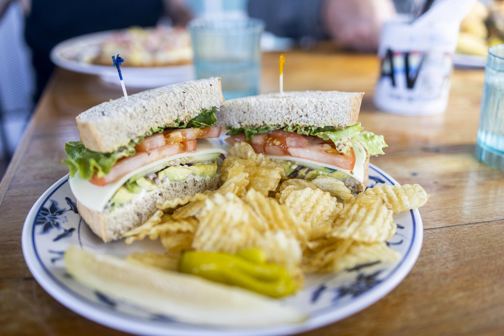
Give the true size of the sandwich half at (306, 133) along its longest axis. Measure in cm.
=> 12.8
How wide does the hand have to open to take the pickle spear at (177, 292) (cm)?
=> 2.1
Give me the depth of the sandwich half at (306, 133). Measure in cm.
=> 36.6
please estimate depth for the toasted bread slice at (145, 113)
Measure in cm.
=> 32.5
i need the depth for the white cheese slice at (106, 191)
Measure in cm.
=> 30.6
